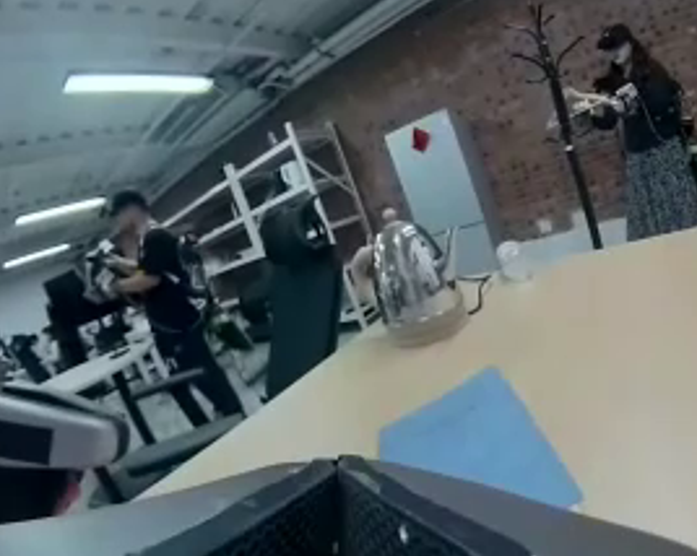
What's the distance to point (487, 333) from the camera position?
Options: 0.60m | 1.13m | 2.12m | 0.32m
0.60m

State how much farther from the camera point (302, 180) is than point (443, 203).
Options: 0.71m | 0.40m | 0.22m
0.71m

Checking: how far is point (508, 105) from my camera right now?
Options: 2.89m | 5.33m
2.89m

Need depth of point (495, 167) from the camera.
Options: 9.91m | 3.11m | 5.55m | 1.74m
3.11m

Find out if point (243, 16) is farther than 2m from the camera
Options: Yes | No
Yes

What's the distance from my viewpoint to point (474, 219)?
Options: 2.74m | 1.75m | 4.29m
2.74m

